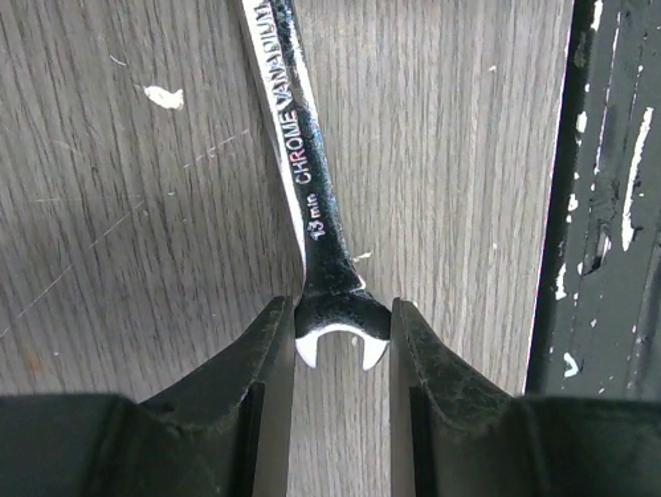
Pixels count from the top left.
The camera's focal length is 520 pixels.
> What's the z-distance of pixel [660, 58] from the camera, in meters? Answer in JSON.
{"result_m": 0.158}
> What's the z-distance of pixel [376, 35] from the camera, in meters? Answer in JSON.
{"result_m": 0.136}
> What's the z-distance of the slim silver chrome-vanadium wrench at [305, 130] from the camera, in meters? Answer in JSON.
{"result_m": 0.132}
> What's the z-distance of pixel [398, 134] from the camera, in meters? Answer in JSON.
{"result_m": 0.148}
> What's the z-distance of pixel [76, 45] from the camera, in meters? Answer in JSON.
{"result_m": 0.121}
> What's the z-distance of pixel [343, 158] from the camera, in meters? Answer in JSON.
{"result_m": 0.147}
